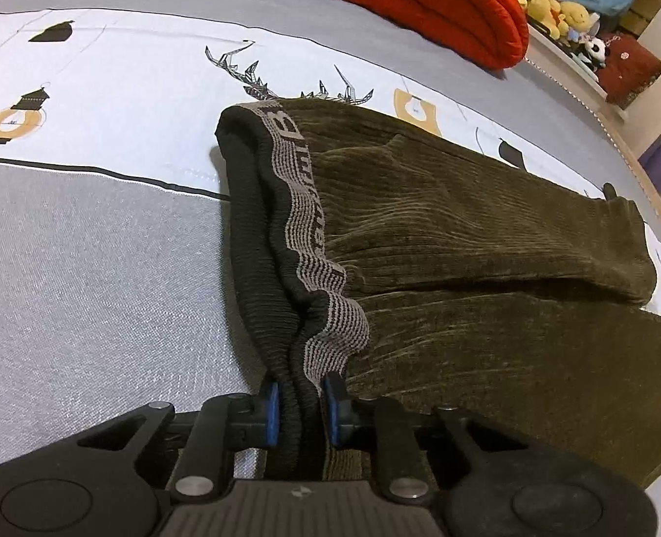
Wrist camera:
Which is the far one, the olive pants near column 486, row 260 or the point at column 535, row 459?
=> Looks like the olive pants near column 486, row 260.
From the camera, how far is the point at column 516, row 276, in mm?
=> 241 mm from the camera.
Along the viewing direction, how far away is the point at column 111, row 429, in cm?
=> Maybe 7.3 cm.
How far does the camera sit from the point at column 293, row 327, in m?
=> About 0.154 m from the camera.
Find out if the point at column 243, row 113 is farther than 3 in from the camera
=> yes
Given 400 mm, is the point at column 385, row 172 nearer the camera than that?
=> yes
